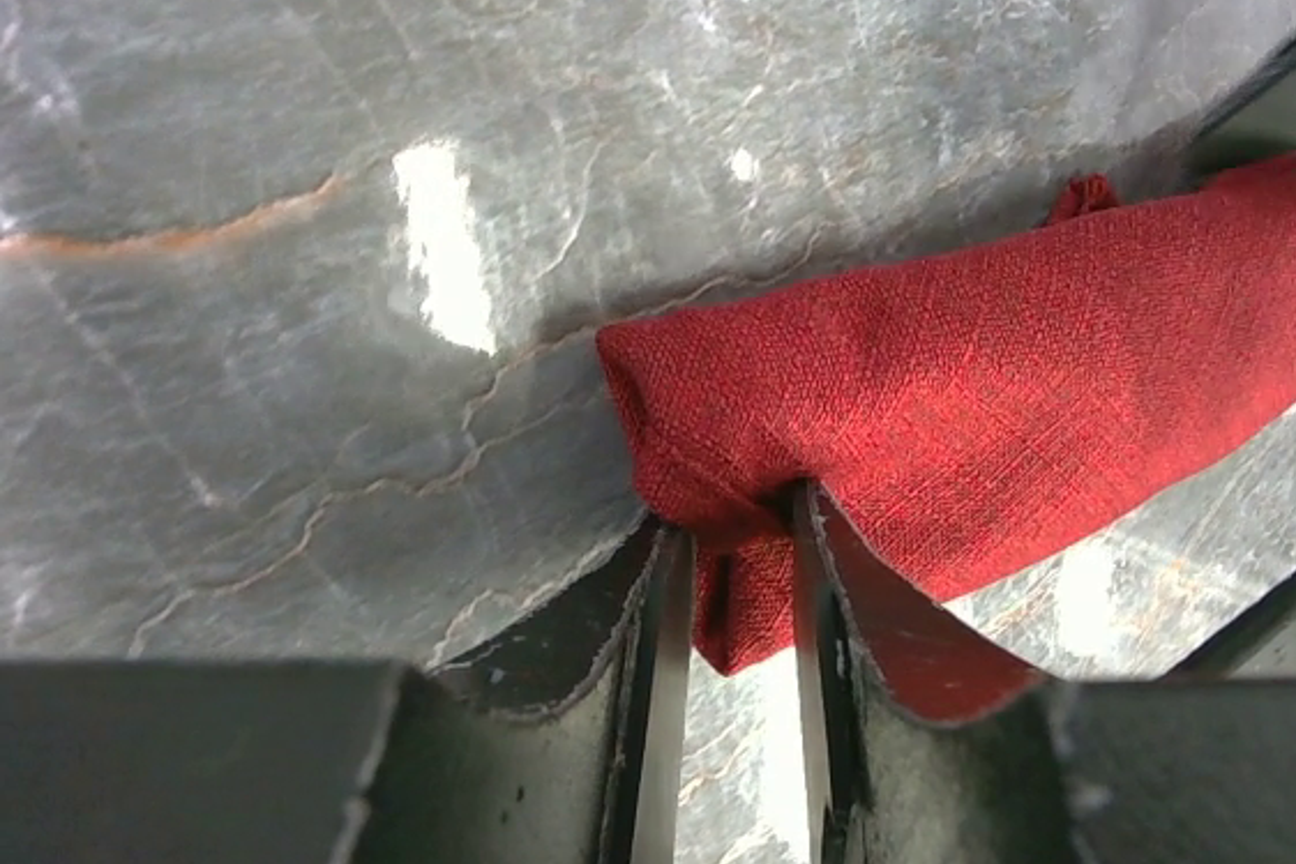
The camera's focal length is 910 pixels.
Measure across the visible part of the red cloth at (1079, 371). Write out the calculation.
True size ≈ 6.0 cm
Edges: (1036, 231), (1124, 513)
Size in pixels = sqrt((1124 - 1036)^2 + (513 - 231)^2) = 295 px
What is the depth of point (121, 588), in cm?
10.7
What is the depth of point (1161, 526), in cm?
26.5
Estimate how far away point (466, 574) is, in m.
0.134
